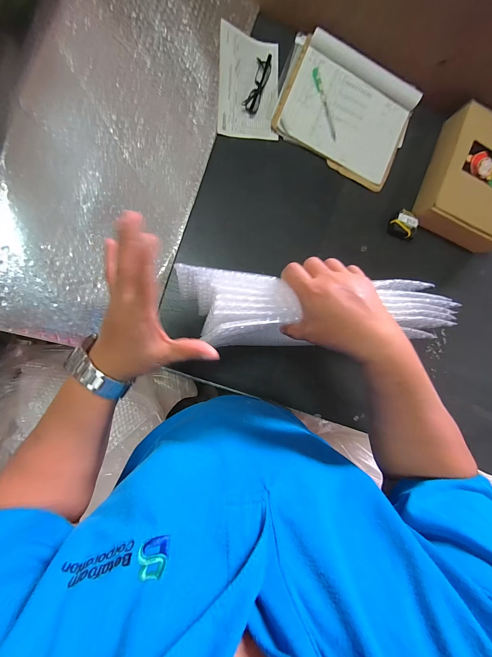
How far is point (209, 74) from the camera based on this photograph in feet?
1.845

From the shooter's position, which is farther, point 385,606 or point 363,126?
point 363,126

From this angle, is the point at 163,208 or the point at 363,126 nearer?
the point at 163,208

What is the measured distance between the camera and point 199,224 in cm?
59.8

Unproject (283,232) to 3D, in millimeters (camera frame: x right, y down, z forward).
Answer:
(92, -235, 664)

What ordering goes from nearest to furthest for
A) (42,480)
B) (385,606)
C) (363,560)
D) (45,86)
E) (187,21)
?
(385,606) → (363,560) → (42,480) → (45,86) → (187,21)

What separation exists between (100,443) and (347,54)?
34.74 inches

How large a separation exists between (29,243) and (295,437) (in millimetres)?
516

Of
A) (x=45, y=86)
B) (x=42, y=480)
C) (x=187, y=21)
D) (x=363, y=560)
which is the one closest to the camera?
(x=363, y=560)

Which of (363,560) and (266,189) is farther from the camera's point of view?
(266,189)

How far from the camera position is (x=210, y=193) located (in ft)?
1.982

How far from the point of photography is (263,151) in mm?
621

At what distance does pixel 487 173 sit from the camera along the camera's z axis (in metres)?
0.616

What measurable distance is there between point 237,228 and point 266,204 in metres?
0.095

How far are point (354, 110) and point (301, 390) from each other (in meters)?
0.665

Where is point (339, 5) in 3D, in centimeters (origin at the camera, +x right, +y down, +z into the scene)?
(20.0, -69.4, 58.2)

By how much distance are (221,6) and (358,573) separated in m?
0.909

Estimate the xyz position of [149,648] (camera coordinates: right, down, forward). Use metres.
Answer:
(-0.045, 0.150, 0.127)

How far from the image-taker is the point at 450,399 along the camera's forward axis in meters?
0.660

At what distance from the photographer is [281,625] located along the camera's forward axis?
0.134 meters

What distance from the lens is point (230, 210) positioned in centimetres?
62.9

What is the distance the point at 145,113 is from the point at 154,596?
68.5cm

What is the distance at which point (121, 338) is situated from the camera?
0.242 m
